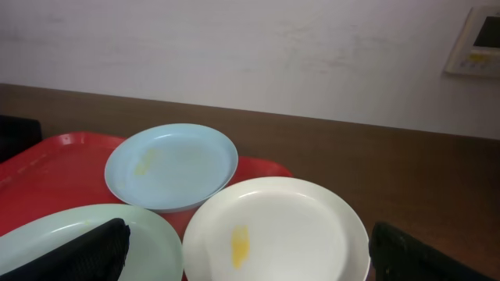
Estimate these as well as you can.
- side shift to align with the white plate located at 275,230 (centimeters): right by 3.0
- jaw tips to the white plate located at 275,230 forward along the tool axis (centimeters): 14.6
